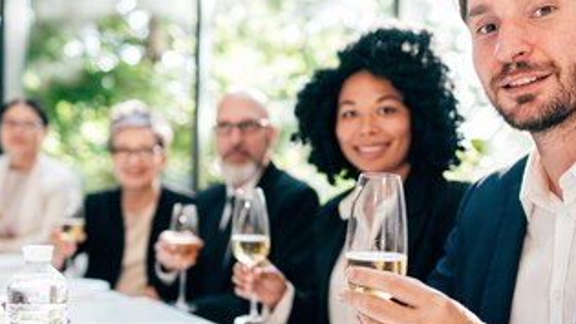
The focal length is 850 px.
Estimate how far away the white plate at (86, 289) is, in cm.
260.9
